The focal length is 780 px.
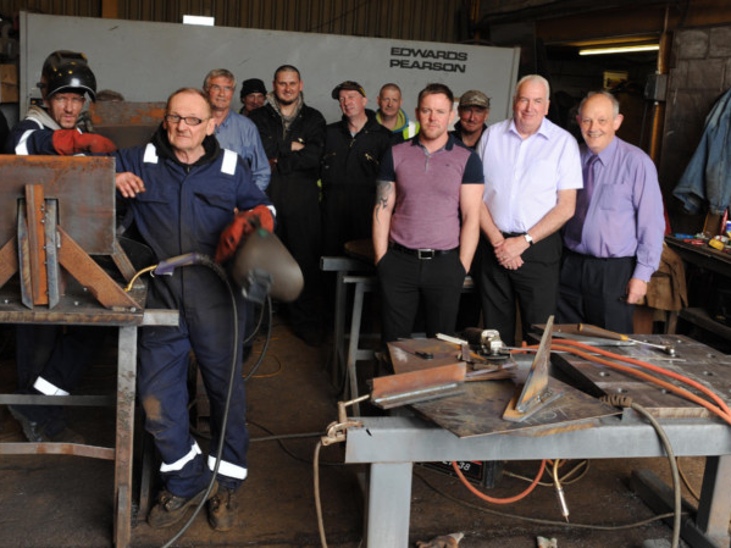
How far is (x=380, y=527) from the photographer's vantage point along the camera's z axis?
2.03 meters

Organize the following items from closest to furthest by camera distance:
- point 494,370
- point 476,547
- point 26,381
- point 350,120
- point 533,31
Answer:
point 494,370 < point 476,547 < point 26,381 < point 350,120 < point 533,31

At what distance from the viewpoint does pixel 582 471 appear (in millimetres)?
3358

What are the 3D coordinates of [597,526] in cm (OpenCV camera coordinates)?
(85, 93, 292)

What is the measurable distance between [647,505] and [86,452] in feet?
6.99

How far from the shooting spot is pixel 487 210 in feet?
11.8

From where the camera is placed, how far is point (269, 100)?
16.4 ft

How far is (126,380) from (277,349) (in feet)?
7.81

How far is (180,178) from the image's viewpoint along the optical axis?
8.65ft

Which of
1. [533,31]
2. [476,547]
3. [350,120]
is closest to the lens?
[476,547]

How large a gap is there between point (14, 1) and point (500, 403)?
28.4ft

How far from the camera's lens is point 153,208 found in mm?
2656

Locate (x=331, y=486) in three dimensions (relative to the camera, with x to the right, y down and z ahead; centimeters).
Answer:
(-14, 84, 311)

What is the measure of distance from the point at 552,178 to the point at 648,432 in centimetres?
163

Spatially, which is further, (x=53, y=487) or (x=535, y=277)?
(x=535, y=277)

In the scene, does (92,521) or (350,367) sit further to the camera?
(350,367)

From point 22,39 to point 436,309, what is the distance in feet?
12.8

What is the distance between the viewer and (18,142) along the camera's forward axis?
9.73 feet

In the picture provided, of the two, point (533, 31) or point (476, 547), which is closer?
point (476, 547)

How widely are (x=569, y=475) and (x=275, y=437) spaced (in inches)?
49.7

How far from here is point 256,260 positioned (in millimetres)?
2290

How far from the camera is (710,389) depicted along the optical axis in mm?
2178

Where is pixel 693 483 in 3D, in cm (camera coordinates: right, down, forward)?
(138, 89, 336)
